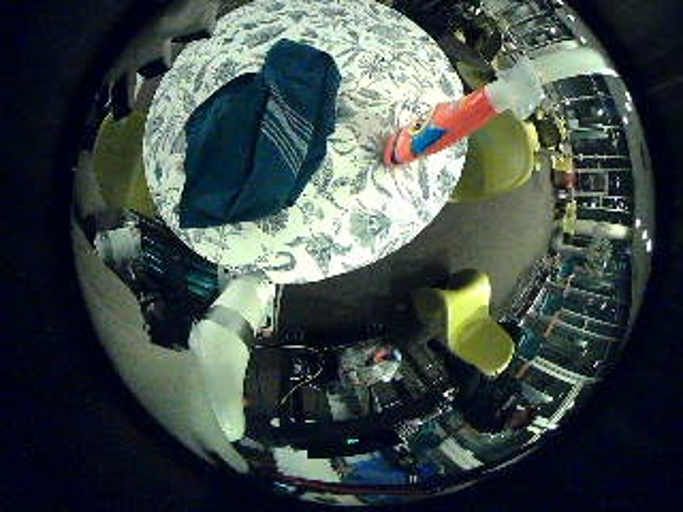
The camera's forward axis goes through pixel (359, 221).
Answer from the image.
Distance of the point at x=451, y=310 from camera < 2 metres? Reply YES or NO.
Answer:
YES.
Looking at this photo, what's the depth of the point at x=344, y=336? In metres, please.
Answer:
Roughly 1.212 metres.
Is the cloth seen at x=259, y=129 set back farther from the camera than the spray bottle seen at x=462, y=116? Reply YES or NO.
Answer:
YES.
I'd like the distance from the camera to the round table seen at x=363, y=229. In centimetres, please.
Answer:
I'd say 31.6 centimetres.
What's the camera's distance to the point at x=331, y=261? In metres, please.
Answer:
I'd estimate 0.300 metres.
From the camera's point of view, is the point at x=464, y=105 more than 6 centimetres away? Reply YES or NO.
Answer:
YES.
